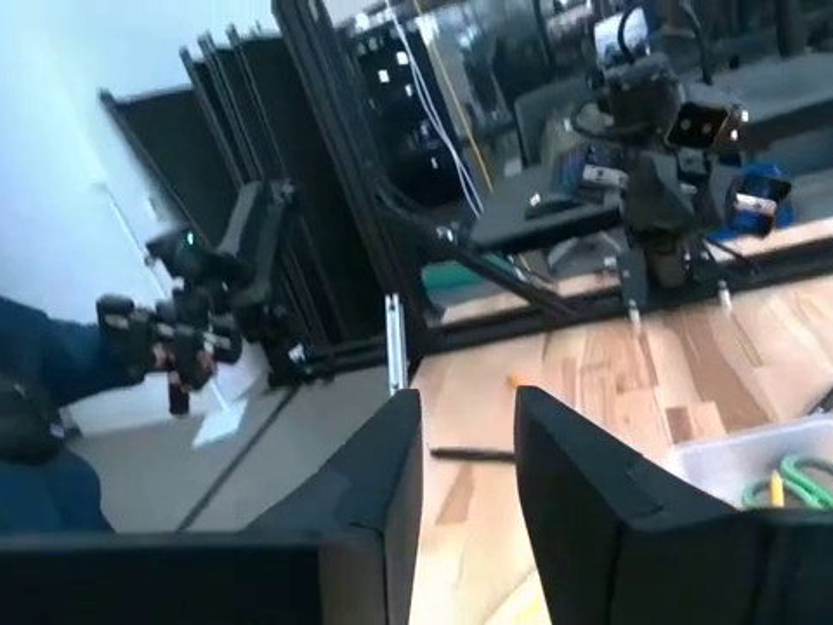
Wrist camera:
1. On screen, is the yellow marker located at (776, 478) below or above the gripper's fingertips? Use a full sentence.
The yellow marker located at (776, 478) appears below the gripper's fingertips in the image.
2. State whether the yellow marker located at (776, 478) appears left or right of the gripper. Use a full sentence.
With the gripper as reference, the yellow marker located at (776, 478) sits to the right.
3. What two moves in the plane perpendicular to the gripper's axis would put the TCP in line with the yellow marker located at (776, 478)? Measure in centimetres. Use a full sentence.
Aligning the claw with the yellow marker located at (776, 478) in the gripper's own frame takes 24.5 cm to the right and 19.2 cm down.
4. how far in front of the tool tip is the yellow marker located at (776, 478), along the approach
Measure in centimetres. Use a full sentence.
Depth-wise, along the approach, the yellow marker located at (776, 478) lies in front of the fingers by 23.3 cm.
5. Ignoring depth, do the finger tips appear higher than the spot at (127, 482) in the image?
Yes.
